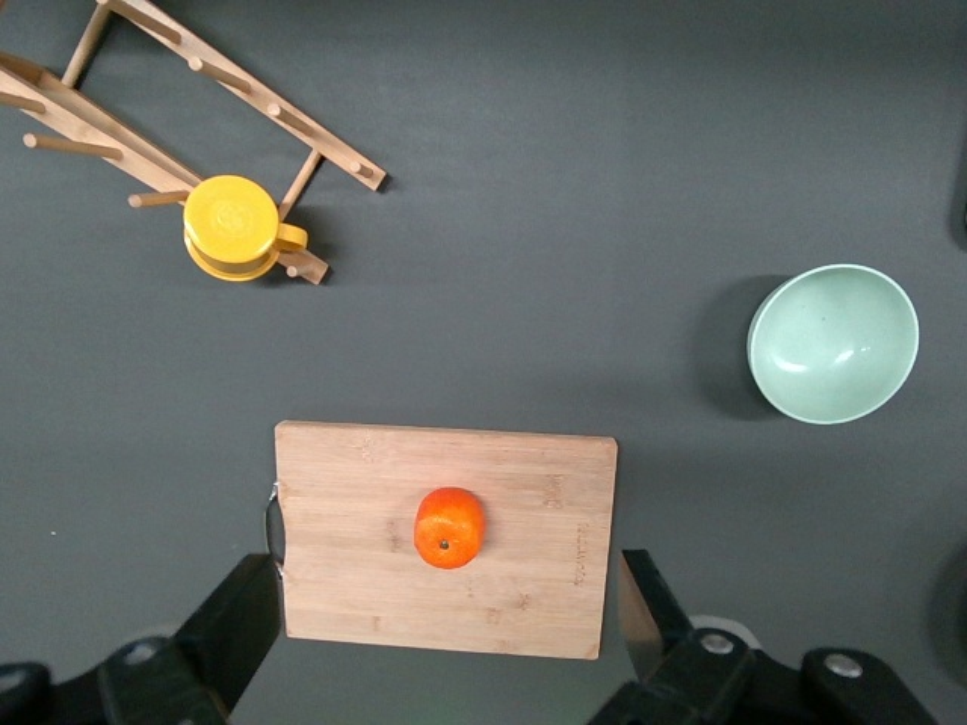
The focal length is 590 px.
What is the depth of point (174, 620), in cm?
63.5
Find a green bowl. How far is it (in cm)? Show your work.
Location: (834, 336)
Endpoints: (833, 265), (833, 423)
Size in pixels = 423 - 265 = 158 px
Real size ≈ 13.4 cm
Distance = focal length × real size / size in pixels = 590 × 13.4 / 158 = 50.0 cm
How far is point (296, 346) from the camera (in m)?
0.561
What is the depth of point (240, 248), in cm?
43.9
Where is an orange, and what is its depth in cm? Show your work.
Location: (451, 524)
Endpoints: (449, 488), (449, 568)
Size in pixels = 568 - 488 = 80 px
Real size ≈ 7.1 cm
Distance = focal length × real size / size in pixels = 590 × 7.1 / 80 = 52.4 cm
